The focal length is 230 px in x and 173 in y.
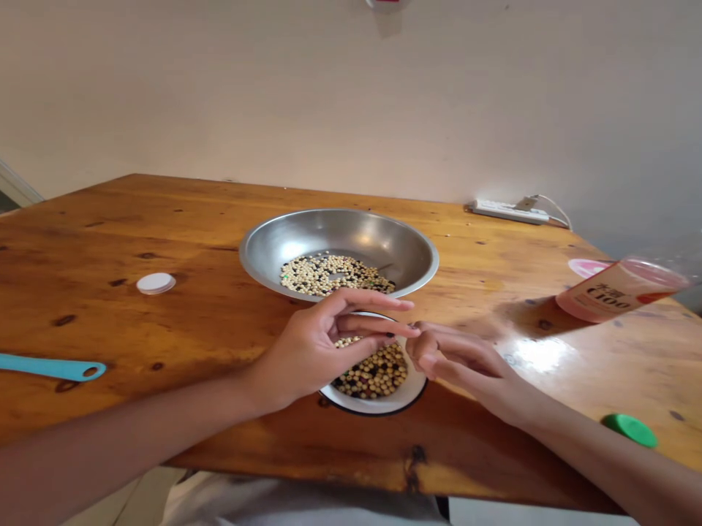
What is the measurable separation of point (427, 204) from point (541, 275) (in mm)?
342

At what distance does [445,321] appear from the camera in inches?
12.02

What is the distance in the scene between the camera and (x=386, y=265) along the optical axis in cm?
37.8

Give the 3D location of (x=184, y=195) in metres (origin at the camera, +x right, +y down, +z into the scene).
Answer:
(-0.392, -0.211, 0.519)

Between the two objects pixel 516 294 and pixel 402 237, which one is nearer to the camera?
pixel 402 237

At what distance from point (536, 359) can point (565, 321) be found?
0.11 meters

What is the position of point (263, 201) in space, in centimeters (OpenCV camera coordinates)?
(-21.4, -20.1, 55.0)

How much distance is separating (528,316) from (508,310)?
0.085 feet

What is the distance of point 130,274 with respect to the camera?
306 millimetres

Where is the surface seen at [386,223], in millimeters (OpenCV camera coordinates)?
(51, -75, 332)

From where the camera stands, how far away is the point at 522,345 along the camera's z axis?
0.956 feet

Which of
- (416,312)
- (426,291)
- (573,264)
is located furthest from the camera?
(573,264)

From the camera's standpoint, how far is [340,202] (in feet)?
1.96

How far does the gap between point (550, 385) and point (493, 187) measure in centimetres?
61.7

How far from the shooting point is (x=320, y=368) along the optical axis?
152 mm

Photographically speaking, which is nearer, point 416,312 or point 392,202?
point 416,312

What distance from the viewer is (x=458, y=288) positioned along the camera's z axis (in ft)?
1.19

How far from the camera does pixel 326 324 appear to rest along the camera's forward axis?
0.16 meters

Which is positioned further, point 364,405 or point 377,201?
point 377,201

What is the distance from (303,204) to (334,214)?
0.26 m

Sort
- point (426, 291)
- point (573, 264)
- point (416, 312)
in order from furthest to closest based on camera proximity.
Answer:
point (573, 264)
point (426, 291)
point (416, 312)

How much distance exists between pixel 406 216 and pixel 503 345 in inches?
15.29

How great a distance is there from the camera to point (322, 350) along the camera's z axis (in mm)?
155
